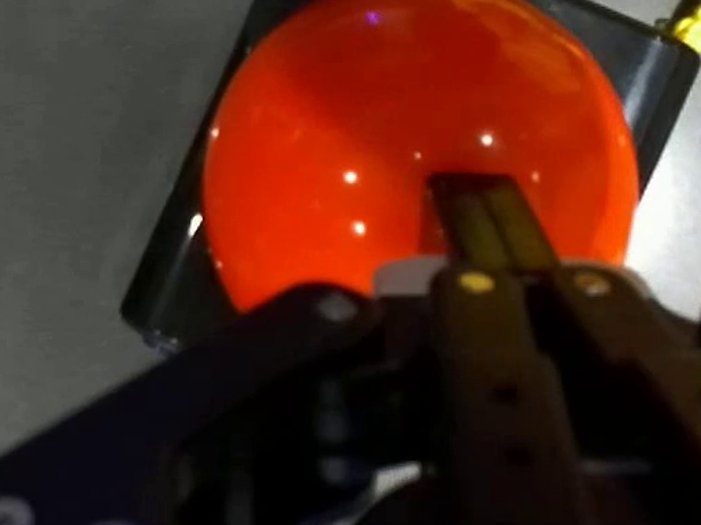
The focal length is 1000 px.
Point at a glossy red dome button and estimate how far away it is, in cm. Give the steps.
Pixel: (416, 79)
Opposite edges: (206, 157), (619, 103)
Span in pixels = √((619 - 206)² + (157 - 103)²) = 417 px
True span ≈ 8.2 cm
Depth = focal length × true span / span in pixels = 1000 × 8.2 / 417 = 19.7 cm
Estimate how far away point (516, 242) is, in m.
0.143
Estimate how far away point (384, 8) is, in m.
0.192
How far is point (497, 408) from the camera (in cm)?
9.5
